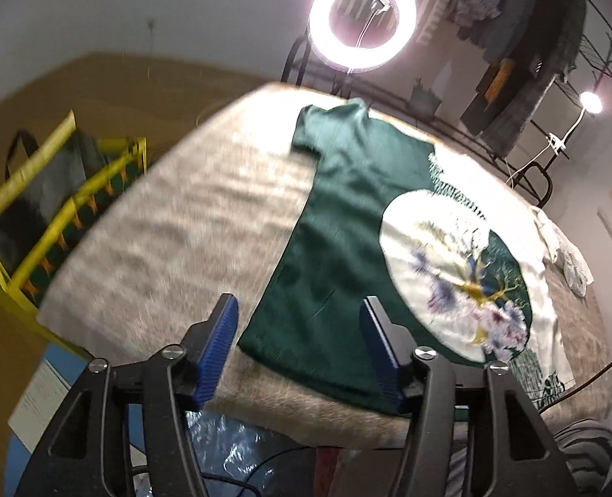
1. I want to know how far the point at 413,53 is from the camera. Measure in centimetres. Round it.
~106 centimetres
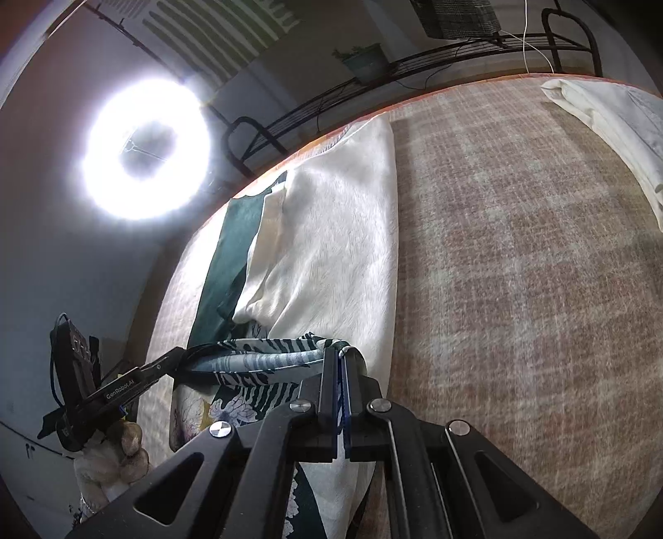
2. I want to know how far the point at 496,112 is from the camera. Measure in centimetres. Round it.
~16 centimetres
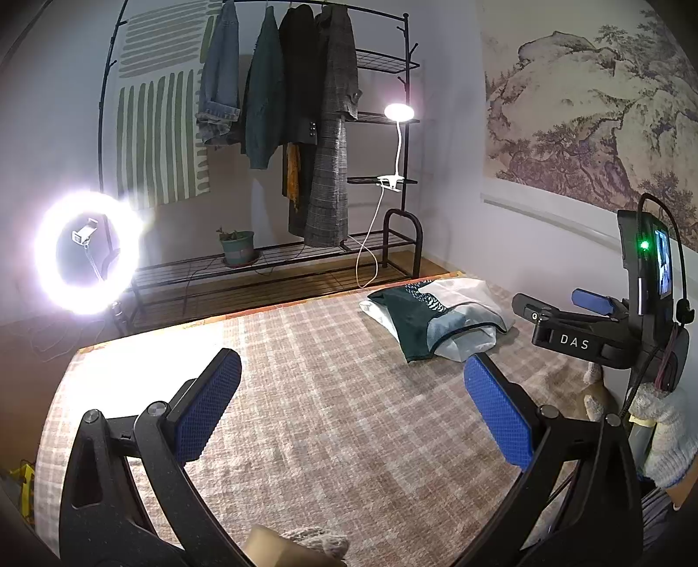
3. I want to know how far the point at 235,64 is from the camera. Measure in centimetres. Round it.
~57 centimetres
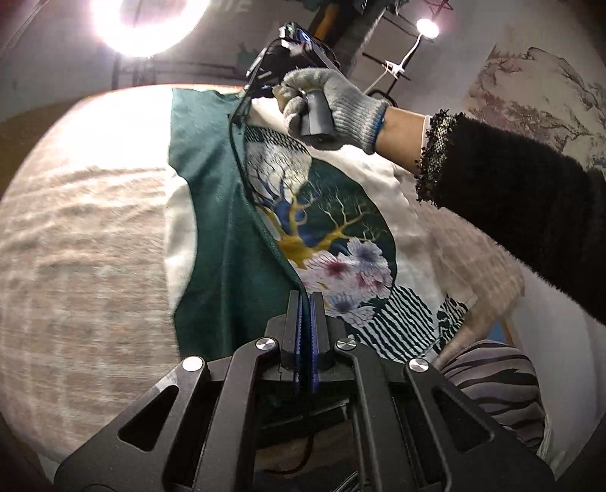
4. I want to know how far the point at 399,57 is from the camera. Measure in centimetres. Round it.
~121 centimetres
